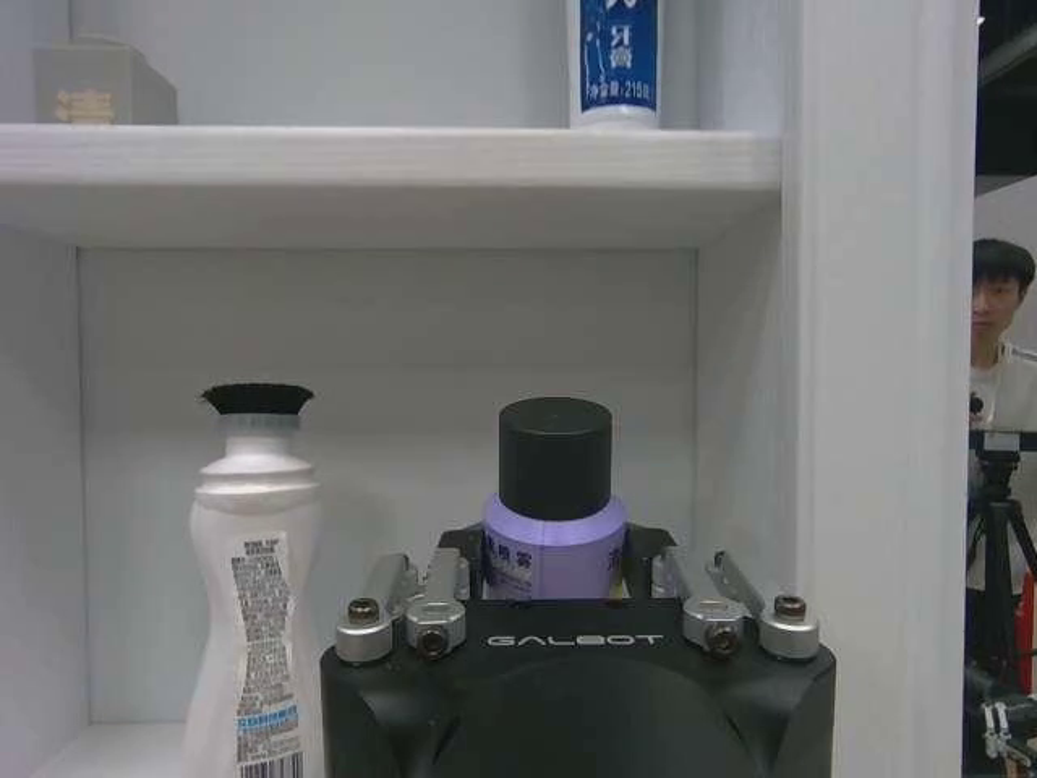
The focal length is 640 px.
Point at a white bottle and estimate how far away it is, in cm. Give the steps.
Location: (613, 33)
Endpoints: (569, 65), (660, 65)
Apparent size = 660 - 569 = 91 px
Real size: about 3.2 cm
Distance from the camera = focal length * real size / apparent size = 640 * 3.2 / 91 = 22.5 cm
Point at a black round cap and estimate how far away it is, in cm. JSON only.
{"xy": [232, 397], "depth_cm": 21.0}
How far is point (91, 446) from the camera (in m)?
0.271
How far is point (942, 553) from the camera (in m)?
0.170
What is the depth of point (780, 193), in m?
0.187
